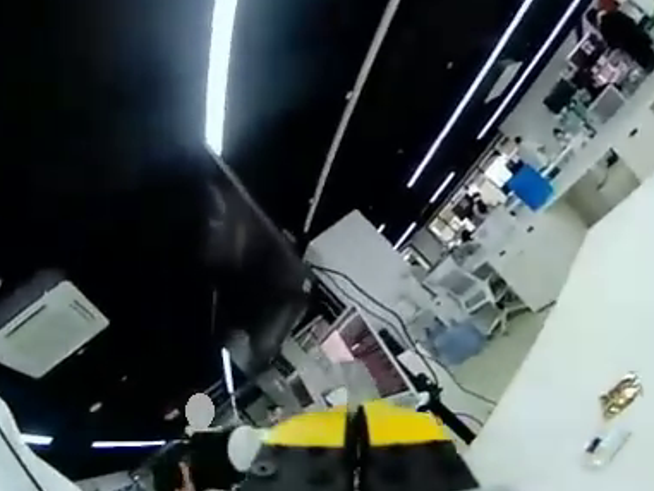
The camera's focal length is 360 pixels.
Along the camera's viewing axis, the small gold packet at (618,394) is 33.2 centimeters out.
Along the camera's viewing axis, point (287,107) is 275.0 centimeters out.
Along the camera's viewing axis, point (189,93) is 194.4 centimeters out.
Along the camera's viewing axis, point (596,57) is 308.3 centimeters out.
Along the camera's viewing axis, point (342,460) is 7.5 centimeters out.
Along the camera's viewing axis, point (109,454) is 444.1 centimeters out.
